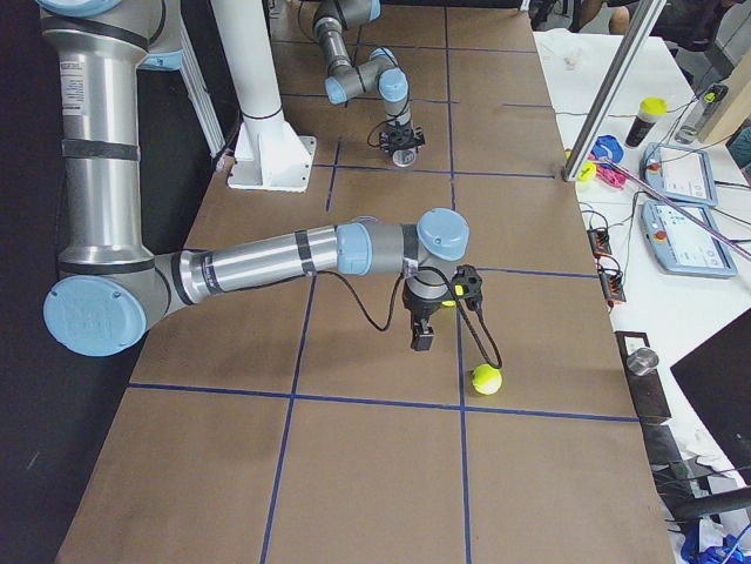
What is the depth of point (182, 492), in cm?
90.6
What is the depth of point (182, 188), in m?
1.449
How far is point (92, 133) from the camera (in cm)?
54.3
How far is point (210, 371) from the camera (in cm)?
105.7
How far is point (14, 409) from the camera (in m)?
0.812
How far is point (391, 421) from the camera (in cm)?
98.7
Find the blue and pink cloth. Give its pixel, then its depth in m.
(609, 147), 1.678 m
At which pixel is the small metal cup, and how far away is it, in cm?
(641, 362), 107.6 cm
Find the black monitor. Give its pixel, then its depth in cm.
(716, 374), 88.1 cm
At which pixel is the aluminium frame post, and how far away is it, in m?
(644, 18), 1.016 m
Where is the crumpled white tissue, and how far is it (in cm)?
(565, 49), 210.7 cm
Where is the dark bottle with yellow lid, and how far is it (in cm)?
(650, 108), 155.9 cm
